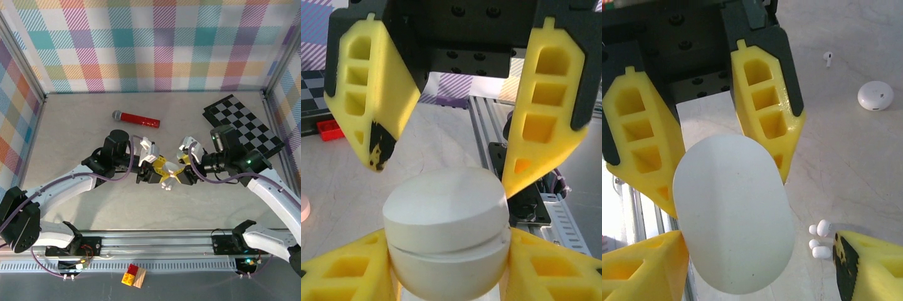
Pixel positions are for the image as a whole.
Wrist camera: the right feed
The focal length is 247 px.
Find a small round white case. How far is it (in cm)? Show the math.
Position in the image: (874, 95)
Edge pixels: (857, 96), (893, 96)
Size in the image = 893 − 857 = 36 px
True size ≈ 5.0 cm
Distance from the camera = focal length × true size / size in the image = 247 × 5.0 / 36 = 34.3 cm
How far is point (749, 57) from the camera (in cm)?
10.2
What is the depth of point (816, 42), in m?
0.468
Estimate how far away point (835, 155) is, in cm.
35.3
